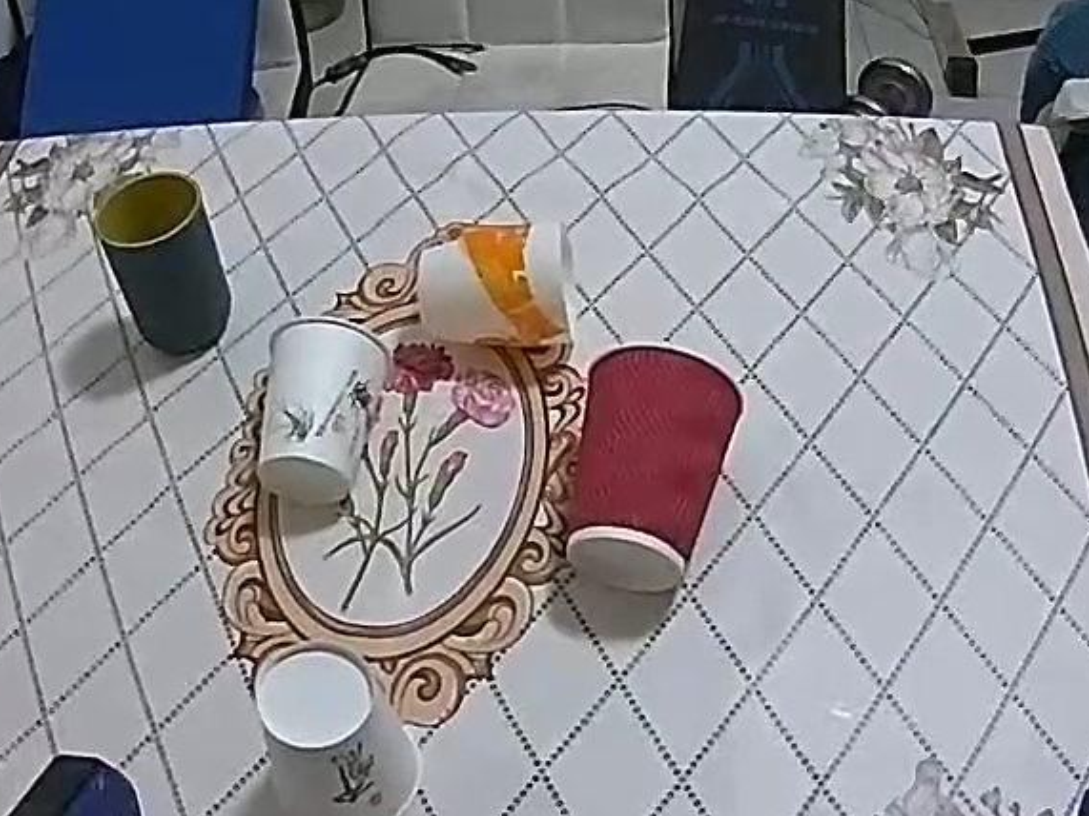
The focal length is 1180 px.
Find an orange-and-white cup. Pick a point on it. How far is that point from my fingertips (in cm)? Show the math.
Where the fingertips would meet: pixel (612, 764), depth: about 12.9 cm
Orange-and-white cup: pixel (491, 283), depth: about 69.1 cm
Ahead = object depth - fingertip depth = 69.1 - 12.9 = 56.2 cm
Right of the fingertips: about -6.7 cm
Down from the fingertips: about -12.9 cm
Distance = sqrt(ahead^2 + right^2 + down^2) = sqrt(56.2^2 + (-6.7)^2 + (-12.9)^2) = 58.0 cm
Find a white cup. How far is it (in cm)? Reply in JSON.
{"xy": [342, 763], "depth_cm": 49.0}
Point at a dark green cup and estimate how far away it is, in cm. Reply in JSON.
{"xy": [151, 231], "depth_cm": 71.1}
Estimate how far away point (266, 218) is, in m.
0.831
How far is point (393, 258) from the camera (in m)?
0.798
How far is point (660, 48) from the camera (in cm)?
150.0
